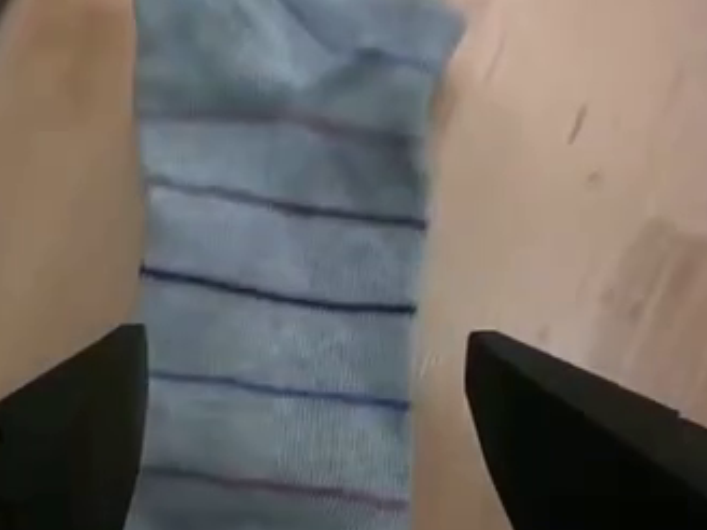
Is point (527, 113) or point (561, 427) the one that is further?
point (527, 113)

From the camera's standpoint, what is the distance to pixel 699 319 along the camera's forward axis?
22.1 cm

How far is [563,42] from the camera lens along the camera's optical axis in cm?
24.3

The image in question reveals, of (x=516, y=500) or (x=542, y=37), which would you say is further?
(x=542, y=37)

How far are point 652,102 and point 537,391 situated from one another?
0.178 m

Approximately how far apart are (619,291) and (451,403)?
2.40 inches

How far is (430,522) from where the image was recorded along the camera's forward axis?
206 mm

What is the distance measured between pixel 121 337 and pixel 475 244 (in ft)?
0.484

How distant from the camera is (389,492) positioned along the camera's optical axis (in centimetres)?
19.1

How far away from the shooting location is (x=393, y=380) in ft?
0.645

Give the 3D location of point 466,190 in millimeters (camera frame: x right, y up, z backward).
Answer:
(35, 24, -232)

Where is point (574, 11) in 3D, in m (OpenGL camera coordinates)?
(0.073, 0.086, -0.245)

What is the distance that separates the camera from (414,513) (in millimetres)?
206

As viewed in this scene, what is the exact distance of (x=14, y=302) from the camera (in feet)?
0.689

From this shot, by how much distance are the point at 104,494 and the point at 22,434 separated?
19 mm

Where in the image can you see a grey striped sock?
[283, 250]

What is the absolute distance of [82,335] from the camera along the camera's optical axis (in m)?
0.211

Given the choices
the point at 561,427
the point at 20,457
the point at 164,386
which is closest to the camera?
the point at 20,457
